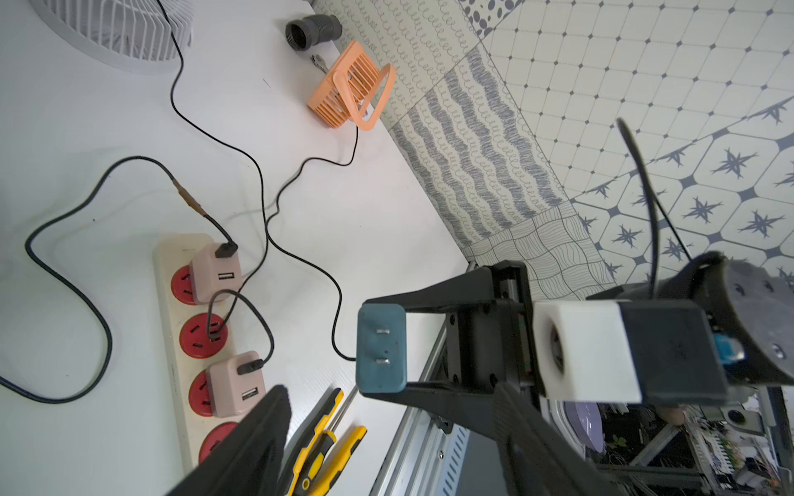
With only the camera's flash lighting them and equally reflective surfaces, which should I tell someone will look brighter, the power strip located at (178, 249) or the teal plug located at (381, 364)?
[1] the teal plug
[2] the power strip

1

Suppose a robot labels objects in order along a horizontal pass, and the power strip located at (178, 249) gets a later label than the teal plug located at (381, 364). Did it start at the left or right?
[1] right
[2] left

1

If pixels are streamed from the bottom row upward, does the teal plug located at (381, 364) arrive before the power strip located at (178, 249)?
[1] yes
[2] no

1

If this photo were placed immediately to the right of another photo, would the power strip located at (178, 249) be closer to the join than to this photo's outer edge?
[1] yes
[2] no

1

